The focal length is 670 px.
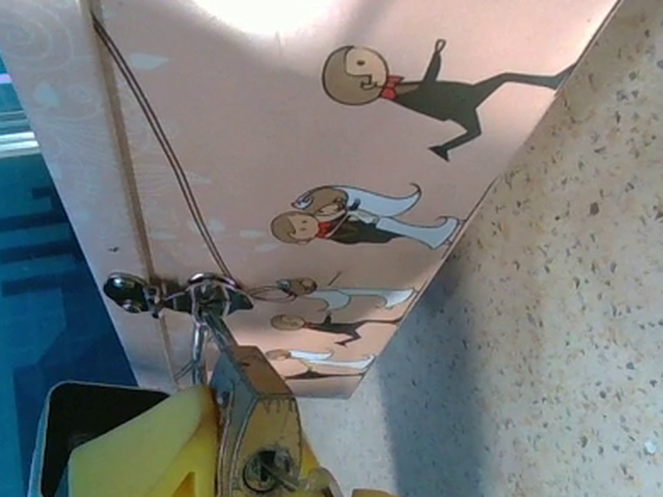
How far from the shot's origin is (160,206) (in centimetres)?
14.3

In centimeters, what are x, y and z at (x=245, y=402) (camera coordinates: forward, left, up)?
(11.3, 1.5, -2.6)

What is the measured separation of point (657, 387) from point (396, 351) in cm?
19.8

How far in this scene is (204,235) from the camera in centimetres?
15.5

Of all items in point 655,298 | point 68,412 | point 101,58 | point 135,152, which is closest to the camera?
point 101,58

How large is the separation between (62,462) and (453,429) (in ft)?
0.55

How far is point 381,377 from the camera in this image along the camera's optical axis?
1.261 ft

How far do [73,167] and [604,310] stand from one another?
0.445ft

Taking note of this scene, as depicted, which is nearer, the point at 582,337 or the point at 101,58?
the point at 101,58

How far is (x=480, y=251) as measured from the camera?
0.792ft

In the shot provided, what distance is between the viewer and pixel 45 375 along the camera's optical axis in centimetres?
74.3

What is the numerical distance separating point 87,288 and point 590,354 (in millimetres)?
712

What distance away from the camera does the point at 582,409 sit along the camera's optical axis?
193mm

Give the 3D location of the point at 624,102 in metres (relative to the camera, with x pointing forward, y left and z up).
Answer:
(0.159, -0.070, 0.034)

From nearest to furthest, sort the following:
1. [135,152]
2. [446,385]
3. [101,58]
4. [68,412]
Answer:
[101,58] < [135,152] < [68,412] < [446,385]

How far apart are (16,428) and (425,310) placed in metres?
0.59

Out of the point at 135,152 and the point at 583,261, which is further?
the point at 583,261

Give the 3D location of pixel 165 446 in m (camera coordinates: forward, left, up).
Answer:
(0.122, 0.031, -0.037)

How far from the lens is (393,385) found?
0.36 m

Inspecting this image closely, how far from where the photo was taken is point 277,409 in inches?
4.44

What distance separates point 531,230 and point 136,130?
130 mm

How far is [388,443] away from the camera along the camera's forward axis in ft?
1.29
